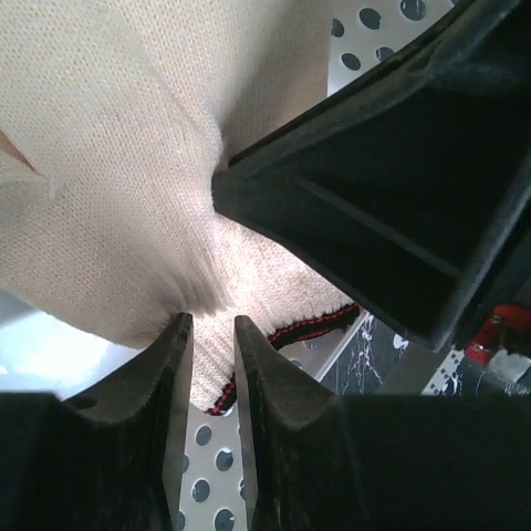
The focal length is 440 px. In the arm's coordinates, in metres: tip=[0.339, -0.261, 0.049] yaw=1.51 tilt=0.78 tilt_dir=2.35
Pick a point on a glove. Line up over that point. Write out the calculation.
Glove: at (91, 166)
Spot straight below the gripper: (210, 321)
Gap right in the picture: about -0.037 m
Gap up in the picture: about 0.055 m
Picture right, in the arm's axes = (cos(yaw), sin(yaw)) = (cos(1.51), sin(1.51)) = (0.061, 0.998)
Picture up, in the arm's axes = (-sin(yaw), cos(yaw)) = (-0.998, 0.061)
Move = gap right * picture right + gap up * picture up = -0.037 * (0.061, 0.998) + 0.055 * (-0.998, 0.061) = (-0.057, -0.034) m
Target = tip + move = (0.339, -0.261) + (-0.057, -0.034) = (0.282, -0.295) m
Distance to move = sqrt((-0.057)^2 + (-0.034)^2) = 0.066 m
Lined up before moving (within 0.02 m)? 0.066 >= 0.02, so no
